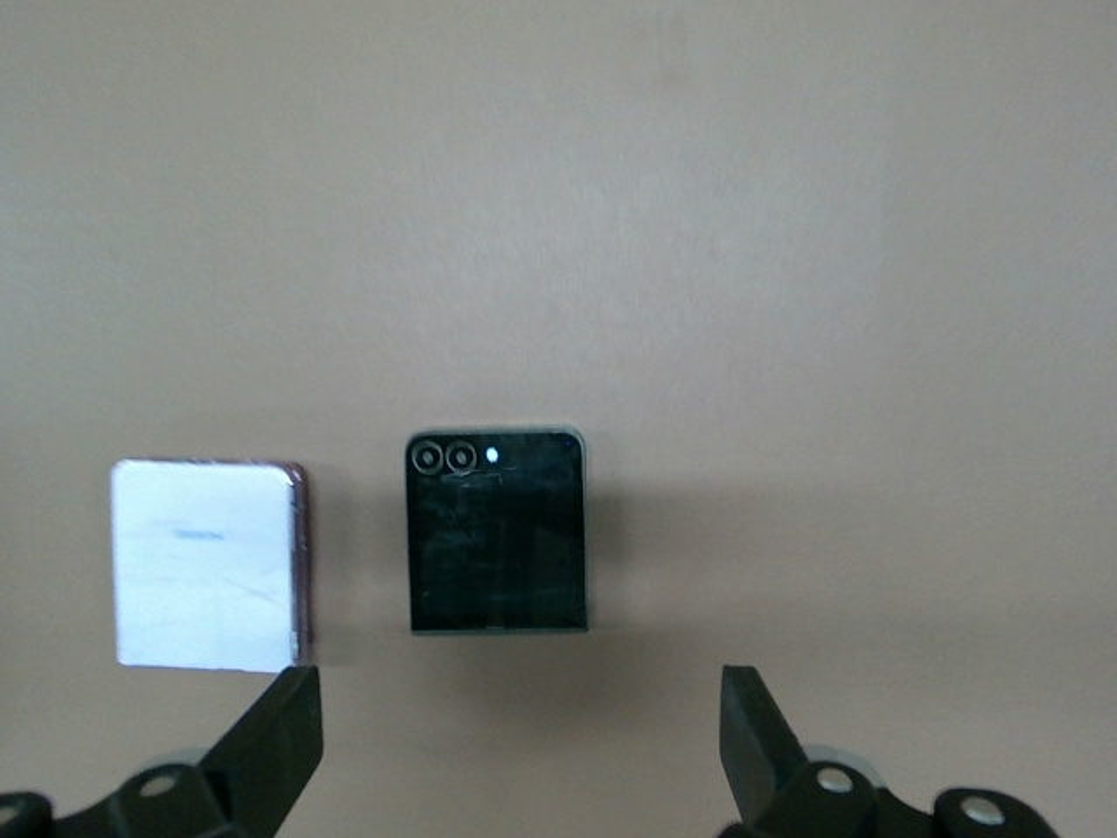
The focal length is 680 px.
[request] Work out how far the black phone at (496,531) is from the lilac phone at (201,564). I need it in centimetres. Just the number.
[reply] 11.9
[request] Test: the black phone at (496,531) width greater than 4 cm? (yes/no)
[reply] yes
